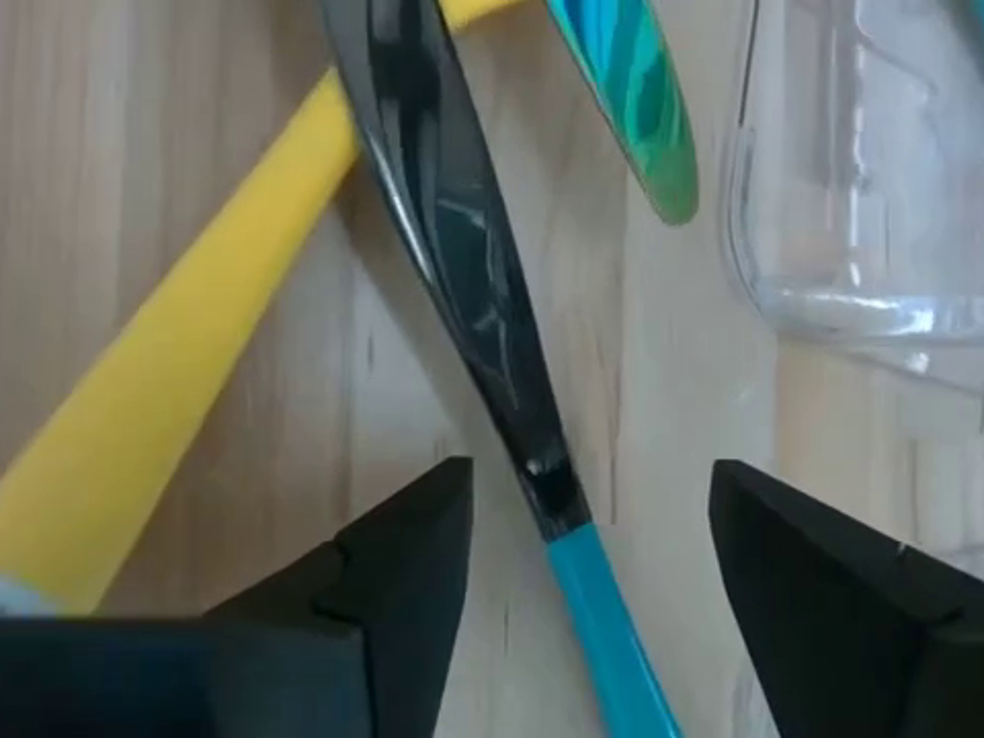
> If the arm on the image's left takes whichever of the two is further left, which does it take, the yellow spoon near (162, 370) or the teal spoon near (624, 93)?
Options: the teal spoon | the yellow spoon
the yellow spoon
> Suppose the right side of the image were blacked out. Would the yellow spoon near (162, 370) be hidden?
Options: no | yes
no
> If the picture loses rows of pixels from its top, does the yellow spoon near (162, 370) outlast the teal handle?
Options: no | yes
no
